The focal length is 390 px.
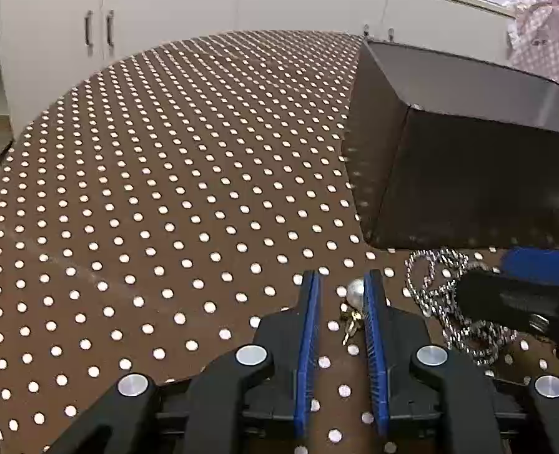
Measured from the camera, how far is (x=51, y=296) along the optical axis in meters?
0.13

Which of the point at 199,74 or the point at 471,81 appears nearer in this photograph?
the point at 471,81

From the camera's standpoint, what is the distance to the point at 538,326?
9.4 cm

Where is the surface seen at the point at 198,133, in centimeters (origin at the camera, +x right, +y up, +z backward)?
(-5.0, 5.6, -22.8)

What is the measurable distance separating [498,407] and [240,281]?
0.336ft

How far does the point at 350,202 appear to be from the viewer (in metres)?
0.19

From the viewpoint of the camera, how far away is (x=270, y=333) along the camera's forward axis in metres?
0.10

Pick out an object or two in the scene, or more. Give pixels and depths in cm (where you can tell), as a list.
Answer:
- polka-dot table (165,188): 18.4 cm
- pearl earring (355,297)
- dark tin box (483,169): 13.7 cm

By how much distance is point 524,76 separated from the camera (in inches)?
7.63

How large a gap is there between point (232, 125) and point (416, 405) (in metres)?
0.21

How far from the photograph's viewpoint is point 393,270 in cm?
15.6

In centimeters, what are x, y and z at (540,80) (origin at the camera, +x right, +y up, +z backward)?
(16.7, 9.3, -19.5)

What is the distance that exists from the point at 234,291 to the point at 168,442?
75 millimetres

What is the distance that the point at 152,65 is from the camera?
1.023 feet

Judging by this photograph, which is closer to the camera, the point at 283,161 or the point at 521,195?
the point at 521,195

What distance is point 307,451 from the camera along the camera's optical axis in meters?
0.10

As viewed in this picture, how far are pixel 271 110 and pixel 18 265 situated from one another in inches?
7.50

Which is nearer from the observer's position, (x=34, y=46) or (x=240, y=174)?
(x=240, y=174)
